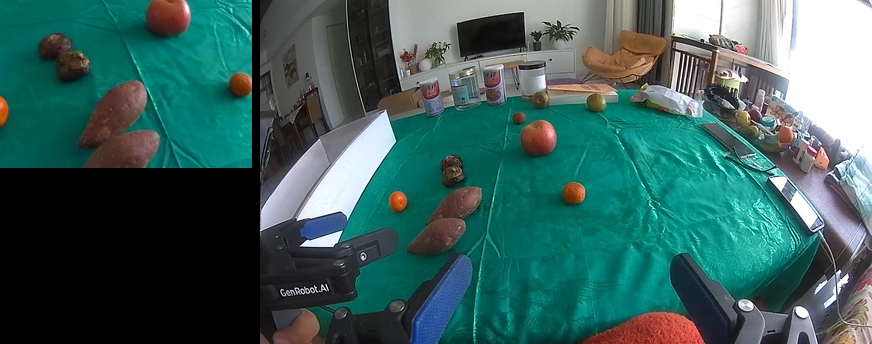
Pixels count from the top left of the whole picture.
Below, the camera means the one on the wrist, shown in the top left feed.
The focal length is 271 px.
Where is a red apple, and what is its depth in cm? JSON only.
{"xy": [167, 14], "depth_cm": 36.2}
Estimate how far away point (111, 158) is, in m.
0.212
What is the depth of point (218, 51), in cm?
39.2
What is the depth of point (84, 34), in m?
0.379
